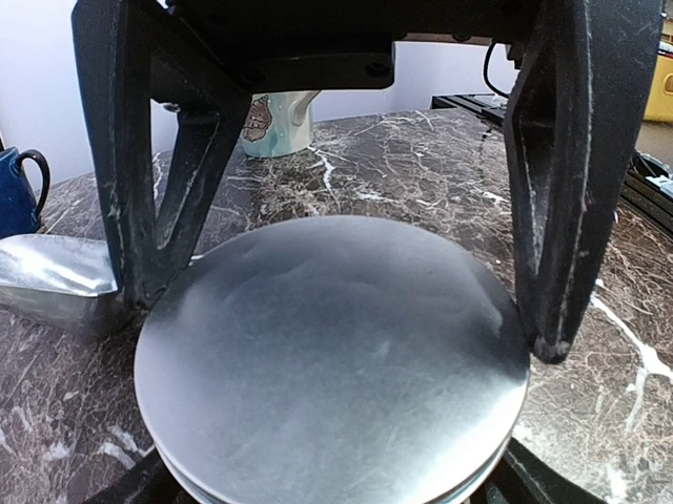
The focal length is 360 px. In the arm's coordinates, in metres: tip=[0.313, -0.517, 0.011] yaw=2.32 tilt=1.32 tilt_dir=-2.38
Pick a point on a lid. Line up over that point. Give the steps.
Lid: at (334, 359)
Spot straight below the gripper: (337, 444)
Gap right in the picture ≈ 0.002 m
Gap up in the picture ≈ -0.001 m
Picture right, in the arm's axes = (cos(yaw), sin(yaw)) = (cos(2.32), sin(2.32)) = (-0.681, 0.732)
Picture up, in the arm's axes = (-sin(yaw), cos(yaw)) = (-0.732, -0.681)
Move = gap right * picture right + gap up * picture up = 0.002 * (-0.681, 0.732) + (-0.001) * (-0.732, -0.681) = (-0.001, 0.002) m
Target = tip + move = (0.313, -0.517) + (-0.001, 0.002) = (0.312, -0.515) m
Distance to move = sqrt((-0.001)^2 + 0.002^2) = 0.002 m
Lined up to begin with (within 0.02 m)? 0.002 < 0.02, so yes
